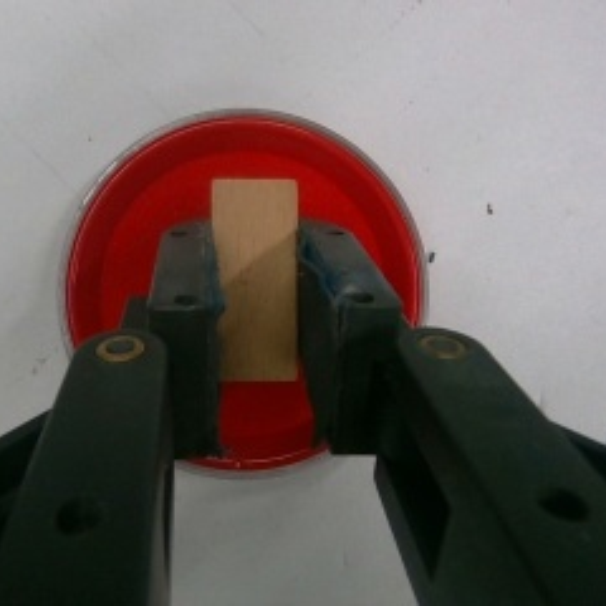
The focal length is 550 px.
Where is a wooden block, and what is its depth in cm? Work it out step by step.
Pixel: (256, 203)
Endpoints: (255, 180), (255, 380)
Span in the image = 380 - 180 = 200 px
Actual span ≈ 3.8 cm
Depth = focal length × actual span / span in the image = 550 × 3.8 / 200 = 10.4 cm
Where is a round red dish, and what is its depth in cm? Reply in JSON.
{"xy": [147, 195], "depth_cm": 11.9}
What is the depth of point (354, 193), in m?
0.12
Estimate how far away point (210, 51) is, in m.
0.13
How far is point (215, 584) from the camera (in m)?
0.13
